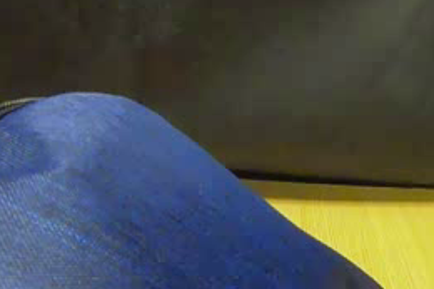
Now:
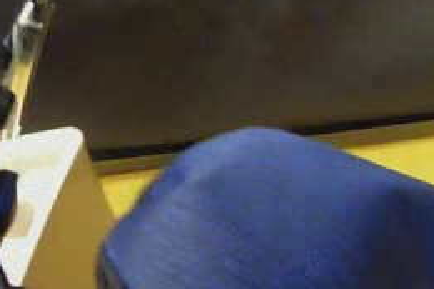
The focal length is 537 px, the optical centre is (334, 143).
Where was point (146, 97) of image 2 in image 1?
out of view
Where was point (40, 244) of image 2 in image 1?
out of view
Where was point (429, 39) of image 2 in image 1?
[301, 97]
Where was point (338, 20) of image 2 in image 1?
[212, 59]
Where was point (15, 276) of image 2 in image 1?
out of view
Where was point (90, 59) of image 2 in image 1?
out of view
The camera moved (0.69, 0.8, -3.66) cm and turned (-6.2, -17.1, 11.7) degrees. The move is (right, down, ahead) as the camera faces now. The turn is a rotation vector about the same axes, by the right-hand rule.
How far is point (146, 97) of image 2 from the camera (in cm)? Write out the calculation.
In image 1: out of view, so can't triangulate
Depth ≈ 57.8 cm
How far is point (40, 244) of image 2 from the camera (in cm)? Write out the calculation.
In image 1: out of view, so can't triangulate
Depth ≈ 31.4 cm
